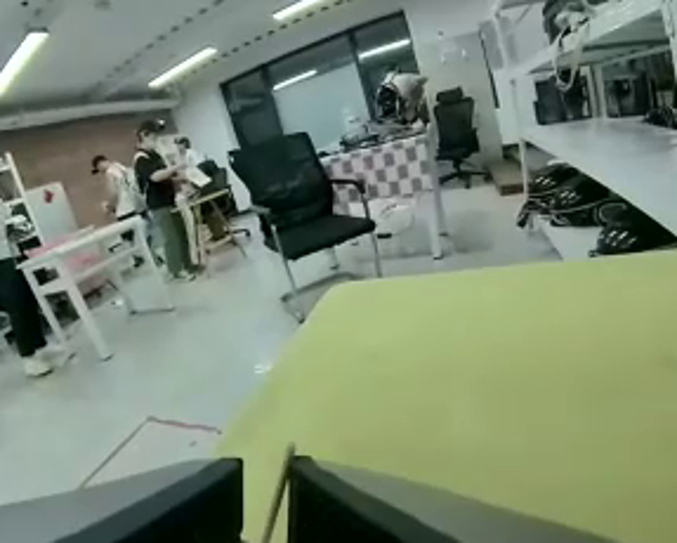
depth at the surface at x=383, y=168	2.1 m
the surface at x=156, y=83 depth beyond the surface at x=88, y=22	1.7 m
sensor-to-surface at x=31, y=286 distance	1.9 m
the surface at x=536, y=298 distance from viewpoint	0.4 m
the surface at x=175, y=227 depth	3.1 m
camera range to the surface at x=5, y=50	2.2 m
straight-line distance the surface at x=88, y=22 to the surface at x=175, y=227	2.3 m
est. distance the surface at x=536, y=298 to the surface at x=5, y=50	4.3 m
